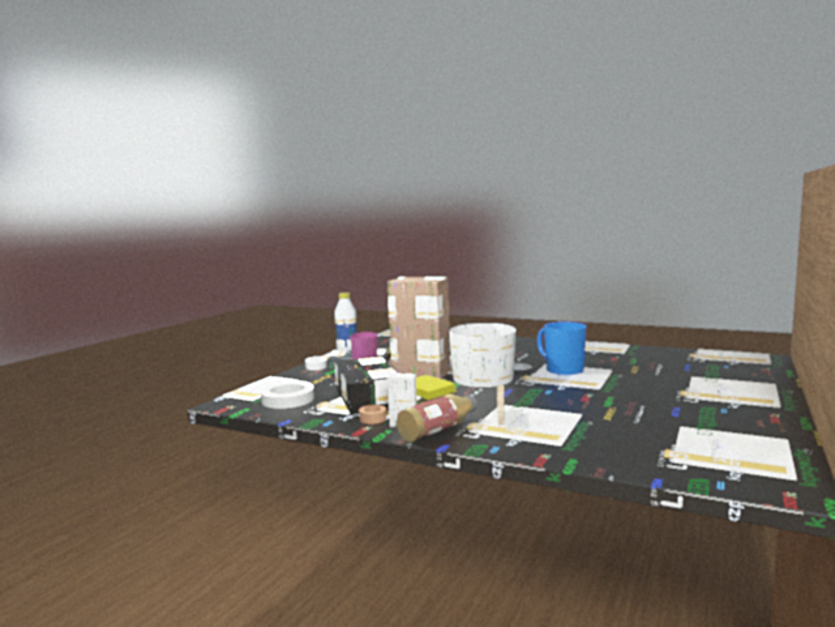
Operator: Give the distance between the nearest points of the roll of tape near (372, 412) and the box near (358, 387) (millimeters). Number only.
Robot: 11
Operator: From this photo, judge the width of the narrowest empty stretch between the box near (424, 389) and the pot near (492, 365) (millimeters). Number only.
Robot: 48
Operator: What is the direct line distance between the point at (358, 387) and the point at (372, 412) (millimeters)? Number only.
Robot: 55
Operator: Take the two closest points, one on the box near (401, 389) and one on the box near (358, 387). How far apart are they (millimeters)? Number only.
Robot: 67
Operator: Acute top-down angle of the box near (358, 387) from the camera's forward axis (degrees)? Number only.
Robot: 15
